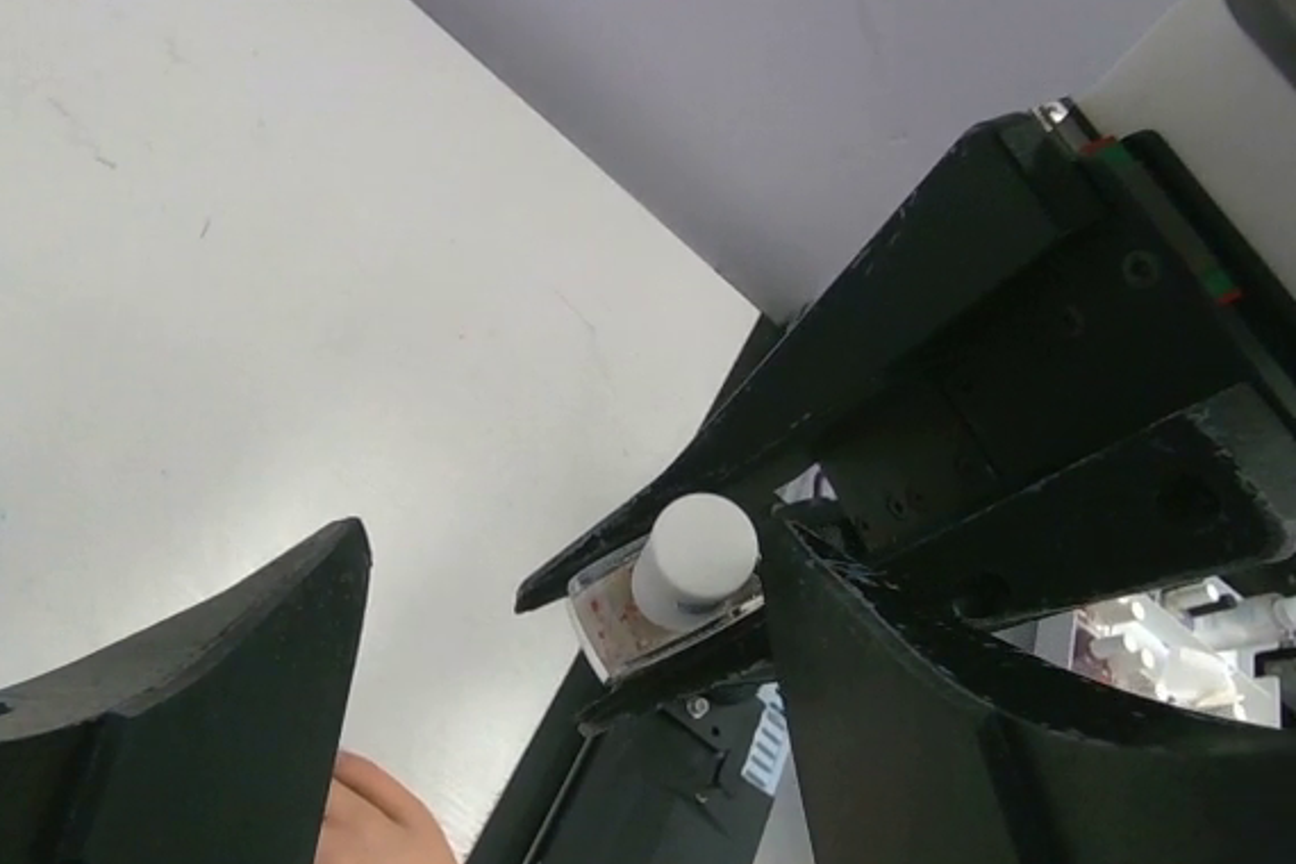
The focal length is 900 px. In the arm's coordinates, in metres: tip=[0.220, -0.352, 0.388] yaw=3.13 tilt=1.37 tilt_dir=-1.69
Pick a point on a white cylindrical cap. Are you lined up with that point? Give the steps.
White cylindrical cap: pixel (701, 551)
Spot straight below the gripper: (222, 754)
Gap right in the image ≈ 0.014 m
Gap up in the image ≈ -0.006 m (as if seen from straight overhead; perspective puts the point's pixel above the landing spot)
Image right, in the arm's axes = (cos(yaw), sin(yaw)) = (cos(3.13), sin(3.13)) = (-1.000, 0.012)
Image up, in the arm's axes = (-sin(yaw), cos(yaw)) = (-0.012, -1.000)
Move = gap right × image right + gap up × image up = 0.014 × (-1.000, 0.012) + (-0.006) × (-0.012, -1.000) = (-0.014, 0.006) m
New position = tip + move = (0.220, -0.352) + (-0.014, 0.006) = (0.206, -0.346) m
Length of the move = √((-0.014)² + 0.006²) = 0.015 m
Lined up (within 0.02 m)? 0.015 < 0.02, so yes
